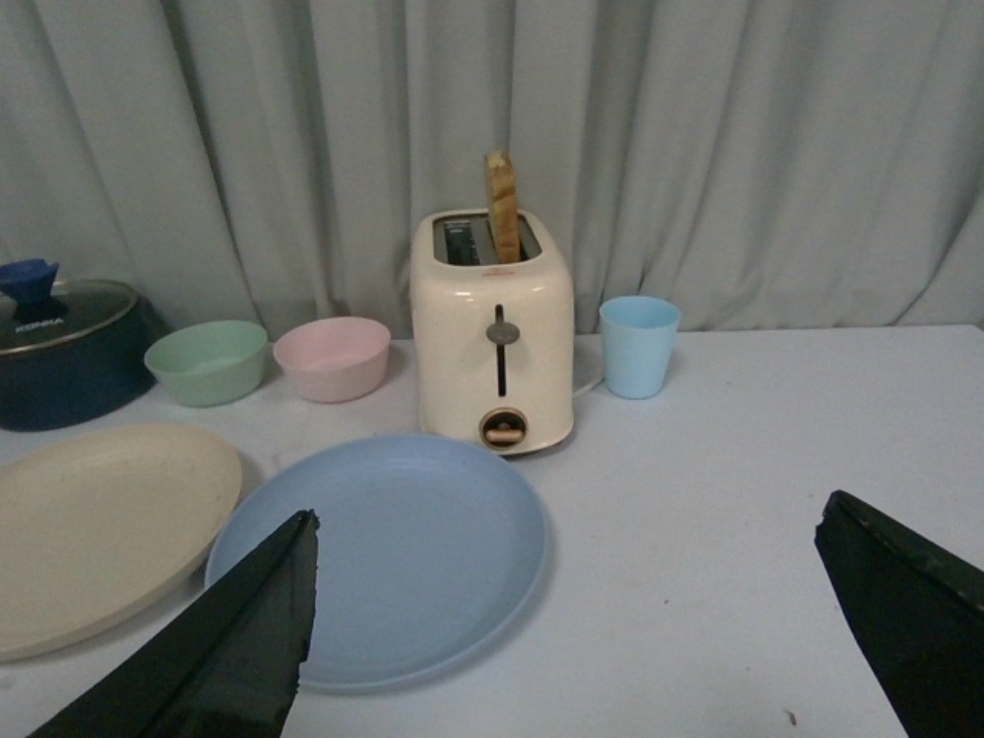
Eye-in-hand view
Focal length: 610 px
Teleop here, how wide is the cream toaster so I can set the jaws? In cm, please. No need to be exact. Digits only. 13
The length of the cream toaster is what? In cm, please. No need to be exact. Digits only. 18
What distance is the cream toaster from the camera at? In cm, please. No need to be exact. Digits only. 45
